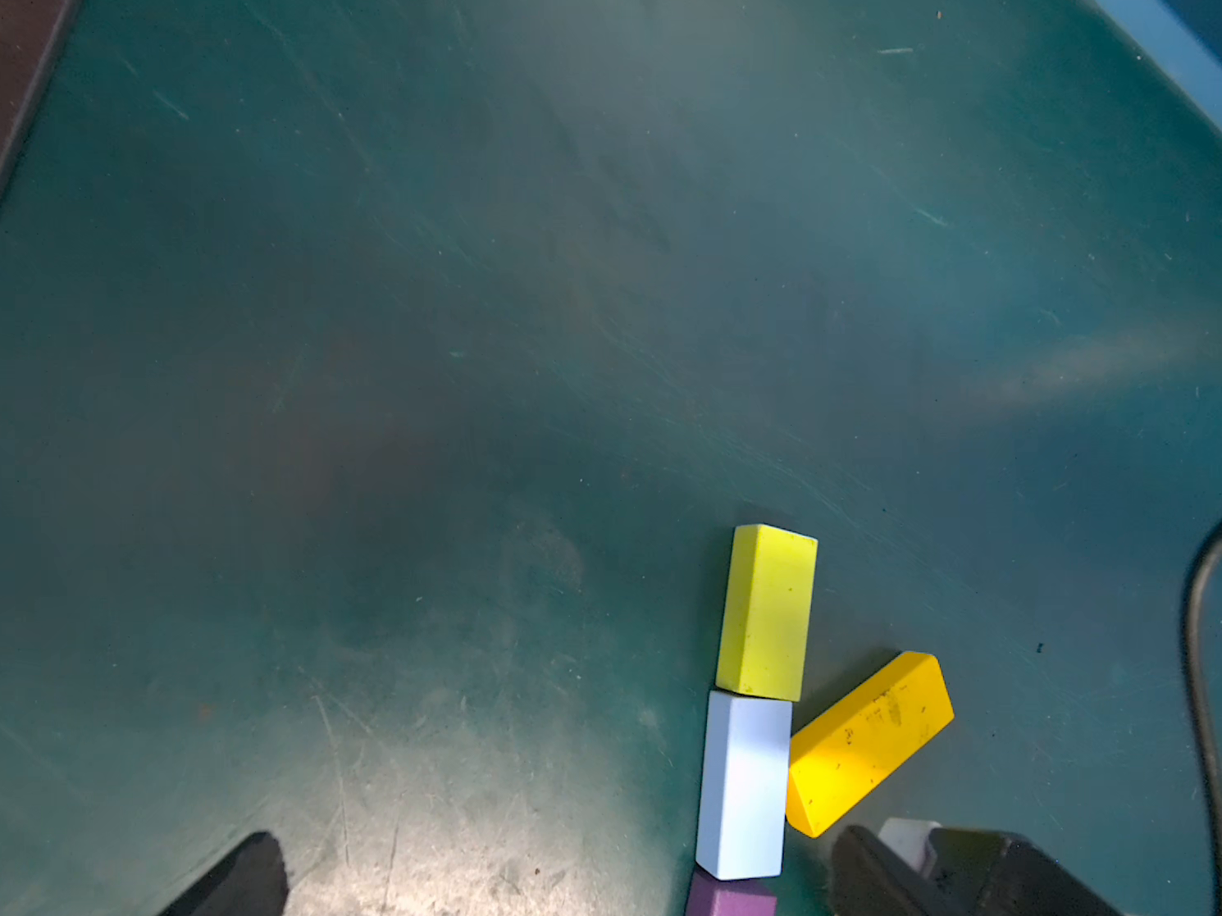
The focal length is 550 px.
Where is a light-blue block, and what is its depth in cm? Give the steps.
Position in the image: (749, 722)
Opposite edges: (702, 783), (787, 790)
Apparent size = √((787 - 702)² + (790 - 783)²) = 85 px
True size ≈ 3.2 cm
Distance = focal length × true size / apparent size = 550 × 3.2 / 85 = 20.7 cm
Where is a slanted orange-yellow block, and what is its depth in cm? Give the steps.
Position in the image: (874, 728)
Opposite edges: (832, 706), (890, 773)
Apparent size = √((890 - 832)² + (773 - 706)²) = 89 px
True size ≈ 3.5 cm
Distance = focal length × true size / apparent size = 550 × 3.5 / 89 = 21.6 cm
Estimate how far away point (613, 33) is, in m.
0.207
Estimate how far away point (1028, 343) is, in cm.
29.0
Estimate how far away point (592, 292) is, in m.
0.200
